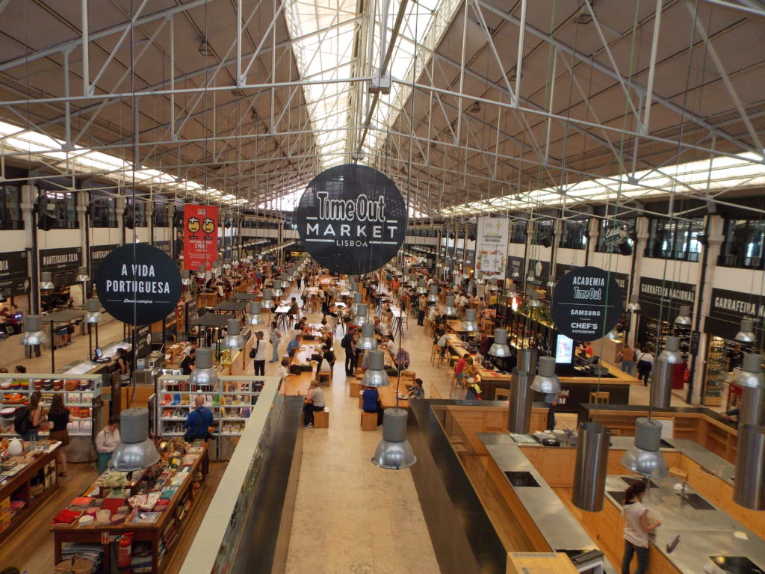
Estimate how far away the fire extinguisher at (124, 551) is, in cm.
571.1
